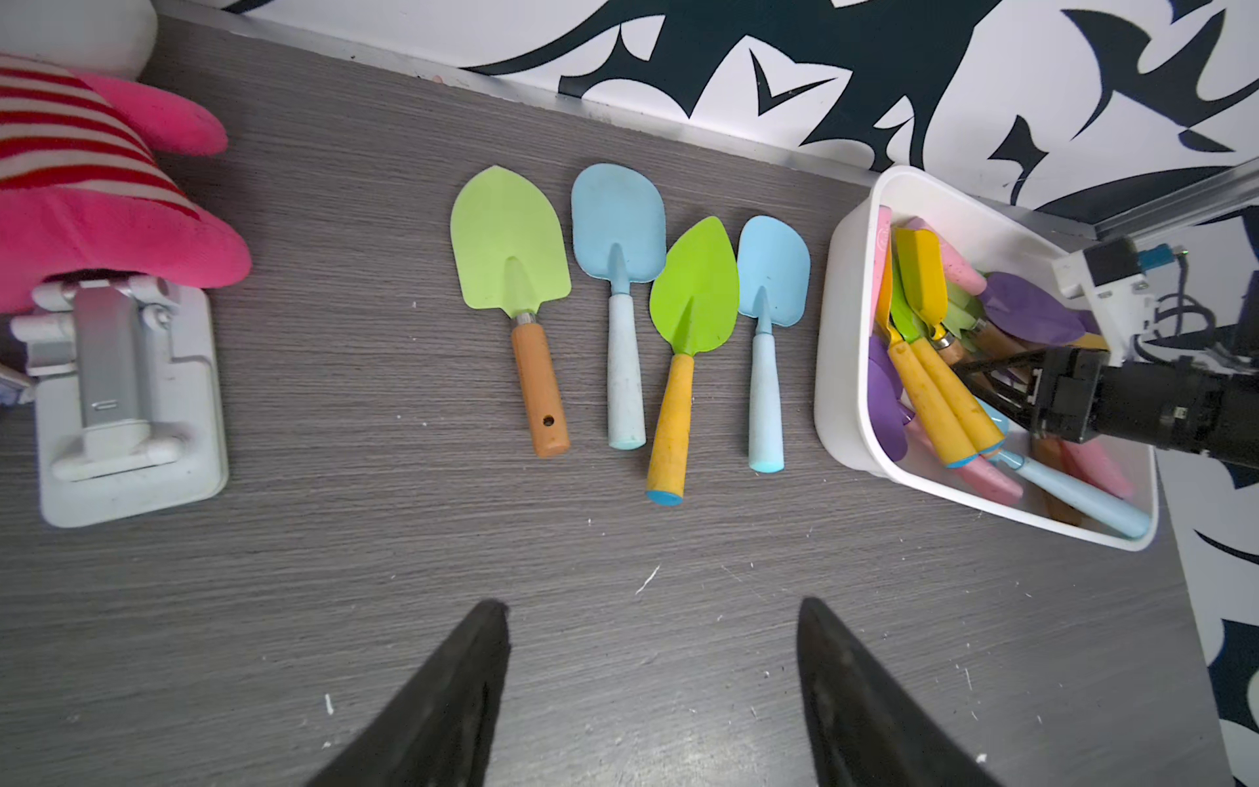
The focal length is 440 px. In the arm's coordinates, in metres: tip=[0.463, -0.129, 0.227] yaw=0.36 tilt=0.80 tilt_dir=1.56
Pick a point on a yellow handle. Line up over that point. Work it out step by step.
Yellow handle: at (666, 473)
Spot straight below the gripper: (531, 547)
Offset right in the picture ≈ 0.078 m
Offset up in the picture ≈ 0.042 m
Picture right, in the arm's axes = (cos(yaw), sin(yaw)) = (cos(0.36), sin(0.36)) = (0.936, 0.352)
Picture up, in the arm's axes = (-sin(yaw), cos(yaw)) = (-0.352, 0.936)
Move = offset right · picture right + offset up · picture up = 0.078 · (0.936, 0.352) + 0.042 · (-0.352, 0.936) = (0.058, 0.067) m
Target = tip + move = (0.463, -0.129) + (0.058, 0.067) = (0.521, -0.062) m
Length of the move = √(0.058² + 0.067²) = 0.089 m
Already lined up (within 0.02 m)? 0.089 ≥ 0.02, so no
